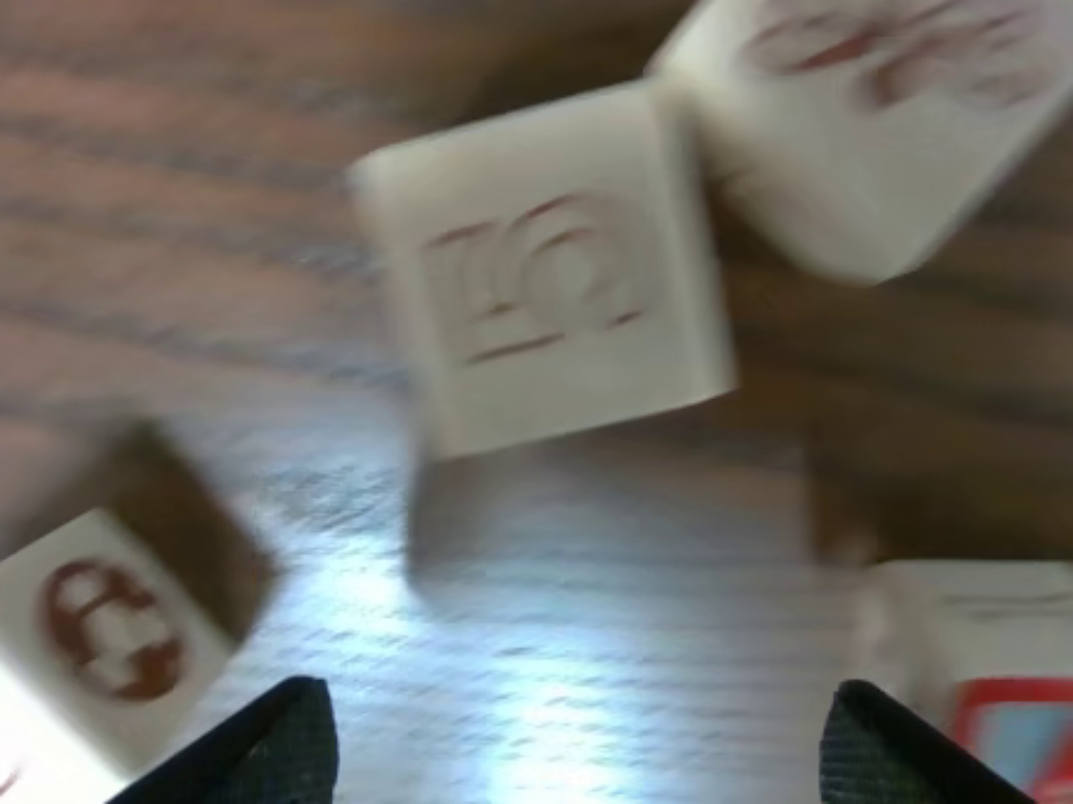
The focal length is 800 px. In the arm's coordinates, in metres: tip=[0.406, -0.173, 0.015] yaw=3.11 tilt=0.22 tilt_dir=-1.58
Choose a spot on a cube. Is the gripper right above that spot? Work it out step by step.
Cube: at (13, 707)
Spot straight below the gripper: (564, 630)
Offset right in the image ≈ -0.062 m
Offset up in the image ≈ 0.005 m (measured parallel to the ground, though from here the point appears below the landing spot)
Image right, in the arm's axes = (cos(yaw), sin(yaw)) = (cos(3.11), sin(3.11)) = (-1.000, 0.032)
Image up, in the arm's axes = (-sin(yaw), cos(yaw)) = (-0.032, -1.000)
Move = offset right × image right + offset up × image up = -0.062 × (-1.000, 0.032) + 0.005 × (-0.032, -1.000) = (0.062, -0.007) m
New position = tip + move = (0.406, -0.173) + (0.062, -0.007) = (0.468, -0.180) m
Distance to move = √(0.062² + (-0.007)²) = 0.062 m
Lined up (within 0.02 m)? 0.062 ≥ 0.02, so no
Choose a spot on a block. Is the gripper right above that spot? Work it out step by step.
Block: at (534, 218)
Spot straight below the gripper: (564, 630)
Offset right in the image ≈ -0.003 m
Offset up in the image ≈ 0.058 m
Image right, in the arm's axes = (cos(yaw), sin(yaw)) = (cos(3.11), sin(3.11)) = (-1.000, 0.032)
Image up, in the arm's axes = (-sin(yaw), cos(yaw)) = (-0.032, -1.000)
Move = offset right × image right + offset up × image up = -0.003 × (-1.000, 0.032) + 0.058 × (-0.032, -1.000) = (0.001, -0.058) m
New position = tip + move = (0.406, -0.173) + (0.001, -0.058) = (0.407, -0.231) m
Distance to move = √(0.001² + (-0.058)²) = 0.058 m
Lined up (within 0.02 m)? 0.058 ≥ 0.02, so no
